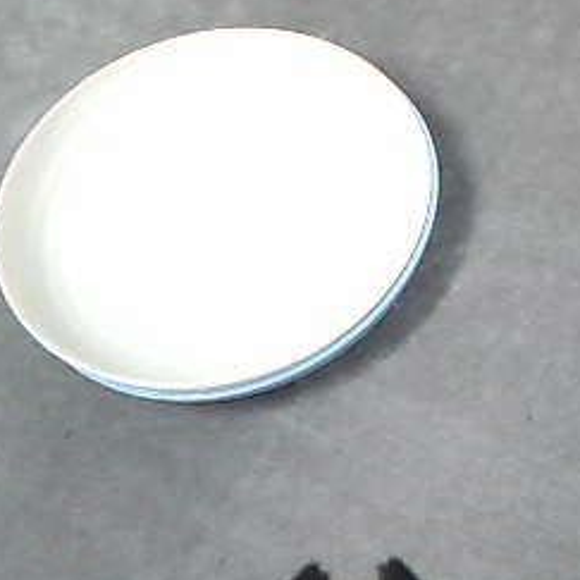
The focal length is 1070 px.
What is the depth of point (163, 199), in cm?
51.8
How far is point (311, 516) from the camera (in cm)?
43.2
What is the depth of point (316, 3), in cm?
58.1
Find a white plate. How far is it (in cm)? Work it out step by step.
Pixel: (216, 213)
Edges: (67, 361), (365, 62)
Apparent span = √((365 - 67)² + (361 - 62)²) = 422 px
Real span ≈ 19.4 cm
Distance from the camera = focal length × real span / apparent span = 1070 × 19.4 / 422 = 49.2 cm
